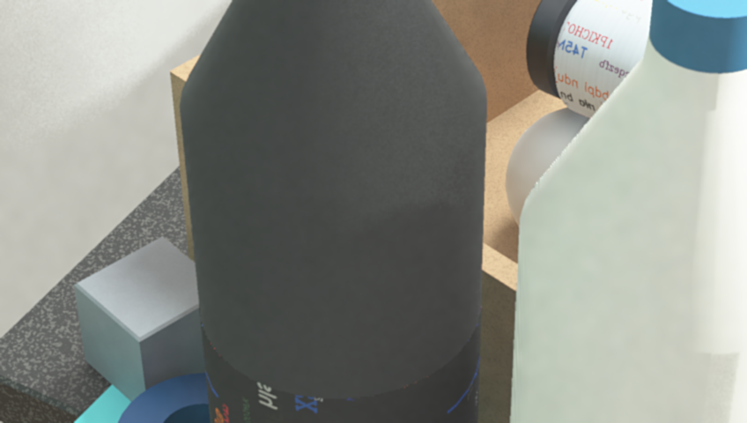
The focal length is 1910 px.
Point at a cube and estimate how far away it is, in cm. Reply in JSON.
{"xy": [142, 318], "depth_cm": 75.2}
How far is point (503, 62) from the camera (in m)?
0.899
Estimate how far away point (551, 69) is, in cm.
78.9
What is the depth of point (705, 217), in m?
0.459
